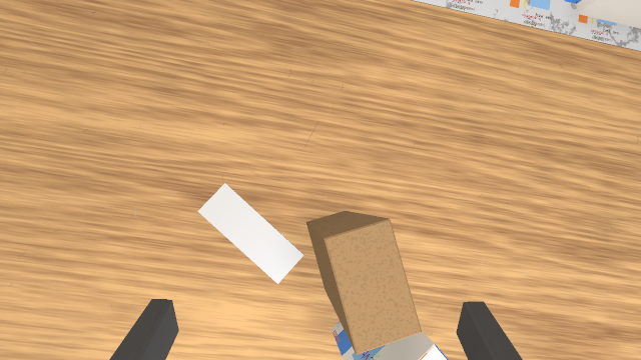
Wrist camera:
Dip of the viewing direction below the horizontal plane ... 83 deg
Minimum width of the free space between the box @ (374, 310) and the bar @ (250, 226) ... 1 centimetre
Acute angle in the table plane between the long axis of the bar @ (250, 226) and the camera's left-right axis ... 43 deg
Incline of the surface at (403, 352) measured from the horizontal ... 90 deg
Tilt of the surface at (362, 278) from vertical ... 90 deg
